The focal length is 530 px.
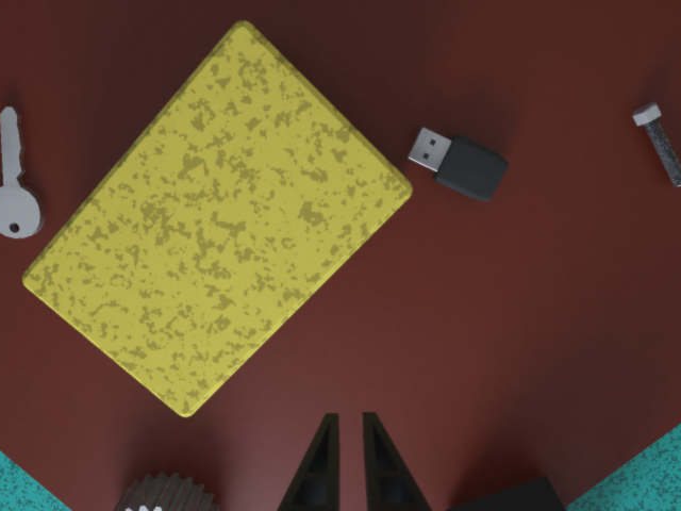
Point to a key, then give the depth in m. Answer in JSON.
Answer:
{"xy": [14, 192], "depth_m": 0.200}

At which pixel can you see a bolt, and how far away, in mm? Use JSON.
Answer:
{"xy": [660, 142], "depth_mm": 188}

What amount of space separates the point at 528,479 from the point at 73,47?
25.0 cm

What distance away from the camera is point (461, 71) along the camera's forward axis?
19.0 centimetres

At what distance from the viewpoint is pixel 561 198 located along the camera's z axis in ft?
0.653

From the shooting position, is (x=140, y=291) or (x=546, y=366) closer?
(x=140, y=291)

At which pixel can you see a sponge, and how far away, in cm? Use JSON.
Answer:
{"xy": [217, 223], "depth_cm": 16.6}

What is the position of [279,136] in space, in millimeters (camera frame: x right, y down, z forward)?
(-18, -36, 159)

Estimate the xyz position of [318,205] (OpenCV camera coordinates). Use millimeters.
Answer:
(-7, -15, 164)

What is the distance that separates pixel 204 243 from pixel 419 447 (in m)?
0.129

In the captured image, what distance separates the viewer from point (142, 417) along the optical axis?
225mm

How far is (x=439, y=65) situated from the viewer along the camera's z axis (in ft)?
0.621

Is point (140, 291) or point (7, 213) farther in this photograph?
point (7, 213)

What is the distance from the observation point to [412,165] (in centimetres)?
19.8

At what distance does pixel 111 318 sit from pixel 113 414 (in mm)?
72

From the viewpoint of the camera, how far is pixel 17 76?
194mm

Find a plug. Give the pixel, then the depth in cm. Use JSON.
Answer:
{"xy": [460, 163], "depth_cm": 18.8}

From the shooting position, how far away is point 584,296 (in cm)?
20.8

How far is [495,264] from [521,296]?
17mm

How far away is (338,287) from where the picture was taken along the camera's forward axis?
21.0 centimetres
